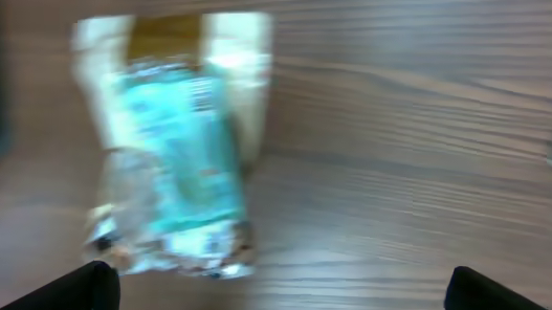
Q: How far is pixel <108, 164> from me, looking through this camera, in millimetres?
A: About 322 millimeters
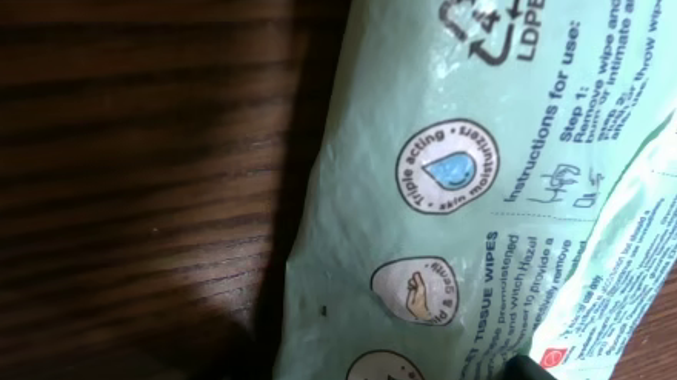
Q: How far is pixel <100, 40> from me, looking through this camera, in millimetres?
A: About 66 millimeters
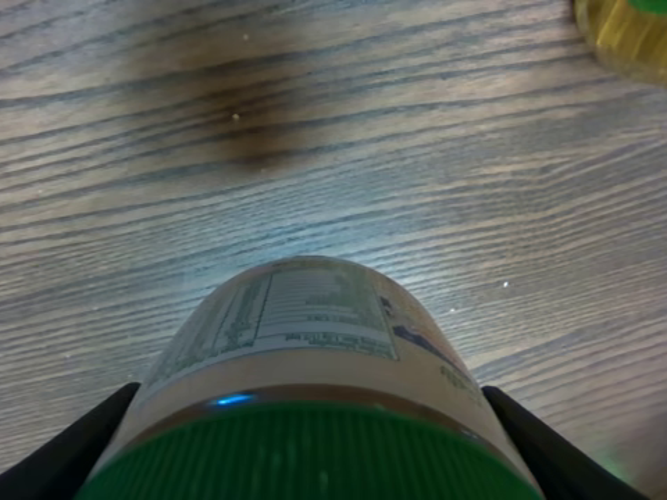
Q: How far is pixel <457, 28> from me, looking through this camera, in millimetres?
A: About 149 millimeters
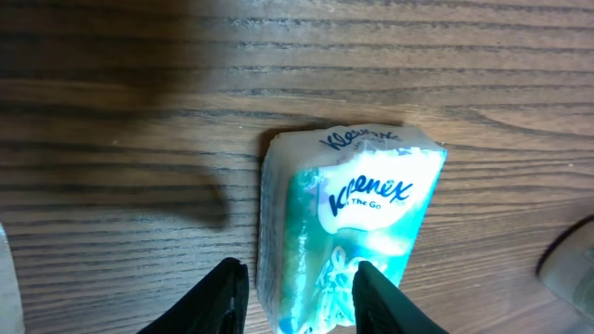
Q: How far is pixel <70, 167> from me, looking through this camera, in millimetres?
A: About 78 millimeters
